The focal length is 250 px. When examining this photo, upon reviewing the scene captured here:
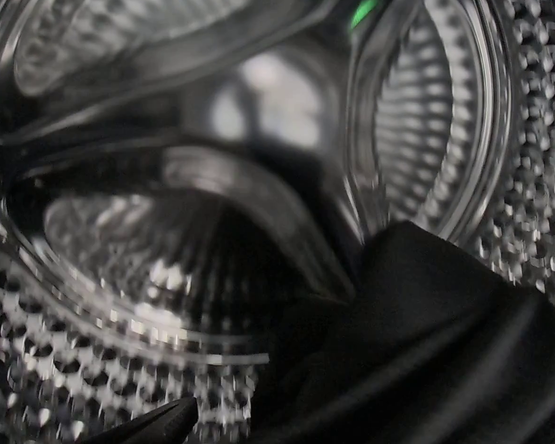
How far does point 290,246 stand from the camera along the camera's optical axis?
203 mm

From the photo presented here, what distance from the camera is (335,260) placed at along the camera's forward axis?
21.1 centimetres

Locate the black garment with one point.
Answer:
(458, 386)

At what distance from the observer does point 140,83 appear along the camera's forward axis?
139mm

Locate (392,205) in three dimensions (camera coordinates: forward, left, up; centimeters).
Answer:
(21.2, -10.4, 1.8)

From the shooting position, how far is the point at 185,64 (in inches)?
5.38

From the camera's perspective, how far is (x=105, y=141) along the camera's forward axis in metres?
0.152

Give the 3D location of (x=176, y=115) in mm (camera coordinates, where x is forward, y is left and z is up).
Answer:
(150, 64, 69)

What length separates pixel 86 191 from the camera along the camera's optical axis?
0.162 metres

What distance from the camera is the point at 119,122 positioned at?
0.148 m

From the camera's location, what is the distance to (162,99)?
0.144m
